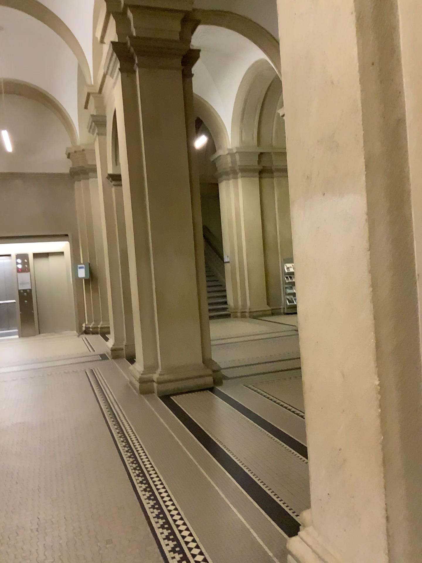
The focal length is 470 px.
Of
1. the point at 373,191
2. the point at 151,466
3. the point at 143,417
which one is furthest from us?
the point at 143,417

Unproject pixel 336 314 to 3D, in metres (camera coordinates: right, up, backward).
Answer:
(0.49, -0.15, -1.82)

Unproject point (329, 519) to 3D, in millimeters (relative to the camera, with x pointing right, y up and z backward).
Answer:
(502, -1021, -1959)

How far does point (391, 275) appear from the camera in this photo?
1.61 m

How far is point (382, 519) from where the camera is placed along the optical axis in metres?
1.68

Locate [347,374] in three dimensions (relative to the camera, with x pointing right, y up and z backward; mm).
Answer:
(521, -374, -1774)

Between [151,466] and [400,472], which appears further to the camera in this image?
[151,466]

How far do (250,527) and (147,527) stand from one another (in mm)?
595

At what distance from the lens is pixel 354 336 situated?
67.7 inches

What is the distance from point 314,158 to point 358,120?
29 centimetres

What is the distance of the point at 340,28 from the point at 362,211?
25.8 inches

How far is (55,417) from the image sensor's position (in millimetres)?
4777

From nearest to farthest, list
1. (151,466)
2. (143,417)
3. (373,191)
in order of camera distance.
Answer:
(373,191) < (151,466) < (143,417)

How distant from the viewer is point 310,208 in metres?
1.93

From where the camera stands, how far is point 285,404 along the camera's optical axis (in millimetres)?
4715

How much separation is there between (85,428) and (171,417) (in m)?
0.82

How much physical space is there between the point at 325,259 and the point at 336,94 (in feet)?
2.02

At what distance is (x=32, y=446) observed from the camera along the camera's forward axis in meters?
4.05

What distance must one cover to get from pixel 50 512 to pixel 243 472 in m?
1.29

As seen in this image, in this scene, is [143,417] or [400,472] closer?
[400,472]

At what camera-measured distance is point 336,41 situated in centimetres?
168

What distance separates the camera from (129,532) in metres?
2.66

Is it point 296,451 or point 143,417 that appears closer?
point 296,451
